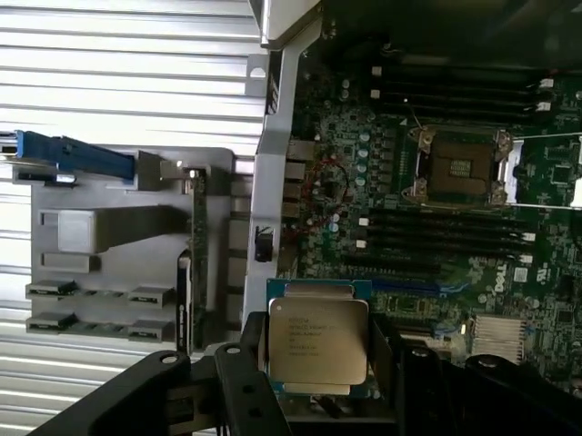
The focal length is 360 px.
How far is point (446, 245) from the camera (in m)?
0.34
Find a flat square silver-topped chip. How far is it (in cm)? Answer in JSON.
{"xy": [319, 343], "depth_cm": 14.1}
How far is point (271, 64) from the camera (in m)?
0.21
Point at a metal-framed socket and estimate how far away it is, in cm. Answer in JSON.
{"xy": [459, 167], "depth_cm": 33.5}
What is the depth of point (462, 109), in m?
0.33
